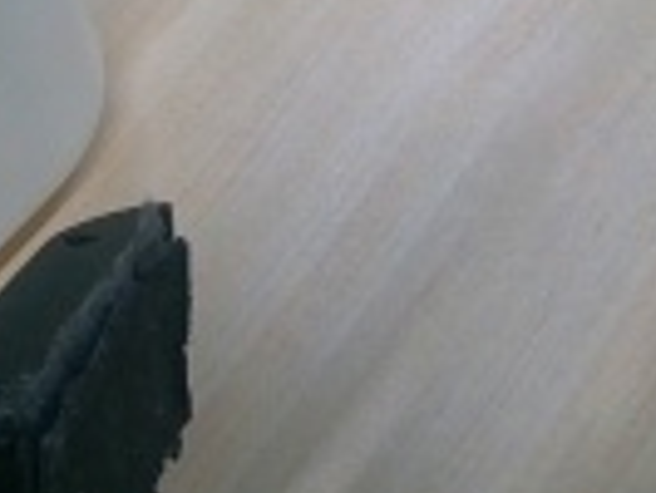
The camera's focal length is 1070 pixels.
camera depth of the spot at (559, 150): 152 millimetres
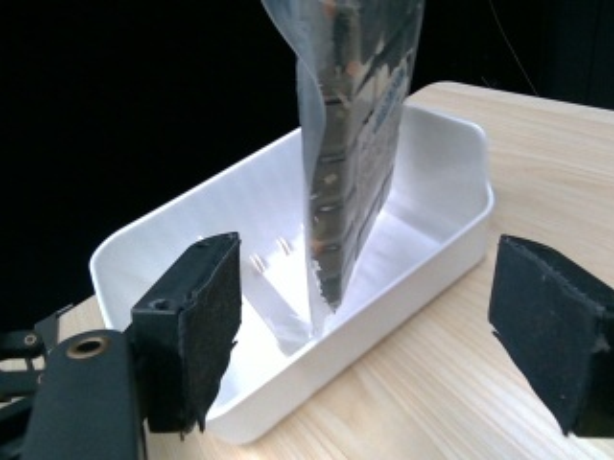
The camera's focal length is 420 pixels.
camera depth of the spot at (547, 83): 1213 millimetres
